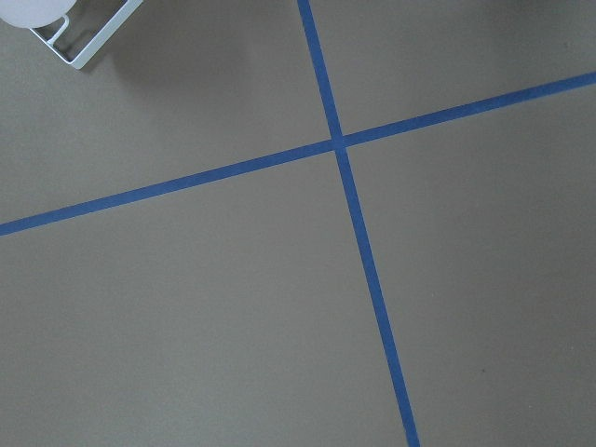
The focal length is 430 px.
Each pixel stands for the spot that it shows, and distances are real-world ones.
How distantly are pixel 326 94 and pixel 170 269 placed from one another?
0.662 ft

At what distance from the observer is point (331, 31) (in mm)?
368

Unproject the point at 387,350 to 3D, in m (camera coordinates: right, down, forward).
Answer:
(0.077, 0.107, 0.372)

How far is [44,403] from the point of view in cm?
38.5

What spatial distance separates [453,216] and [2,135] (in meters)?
0.40

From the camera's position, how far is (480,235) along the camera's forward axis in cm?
36.7

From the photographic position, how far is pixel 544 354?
1.203ft

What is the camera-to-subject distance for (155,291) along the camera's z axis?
0.38m

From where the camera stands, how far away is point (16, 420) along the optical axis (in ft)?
1.27

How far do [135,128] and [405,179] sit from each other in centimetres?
23.7

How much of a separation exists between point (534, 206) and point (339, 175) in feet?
0.54

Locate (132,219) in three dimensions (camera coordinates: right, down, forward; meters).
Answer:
(-0.144, -0.006, 0.378)

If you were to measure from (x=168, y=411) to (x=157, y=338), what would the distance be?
65 mm

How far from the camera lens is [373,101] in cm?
36.8

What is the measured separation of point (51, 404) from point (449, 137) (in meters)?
0.42

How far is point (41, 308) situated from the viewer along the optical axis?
0.38m

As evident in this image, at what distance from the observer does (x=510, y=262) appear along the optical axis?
1.201 feet

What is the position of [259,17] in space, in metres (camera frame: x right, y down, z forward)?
(-0.033, -0.178, 0.370)
